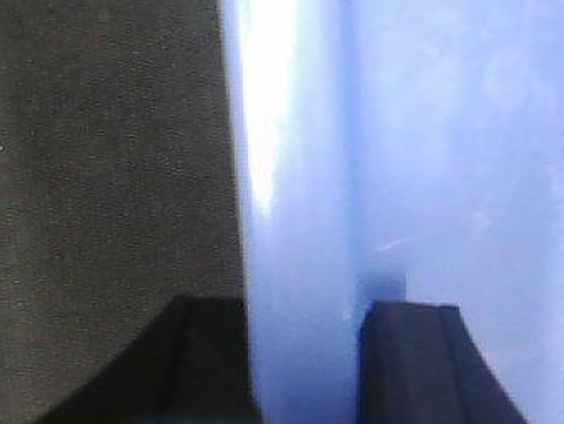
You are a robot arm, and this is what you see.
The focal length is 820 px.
Give me the range from the camera to the surface at (280, 423).
=> ~10.6 centimetres
Give me the range from the camera to the surface at (405, 215).
=> ~16.0 centimetres
Give me the range from the camera to the surface at (175, 399).
=> ~8.7 centimetres
Give me the range from the camera to the surface at (361, 112).
=> ~15.3 centimetres
Give me the range from the camera to the surface at (481, 270).
=> ~16.2 centimetres
Give me the range from the camera to the surface at (326, 295).
=> ~11.4 centimetres
Quick one: depth of the surface at (320, 285)?
=> ~11.4 centimetres
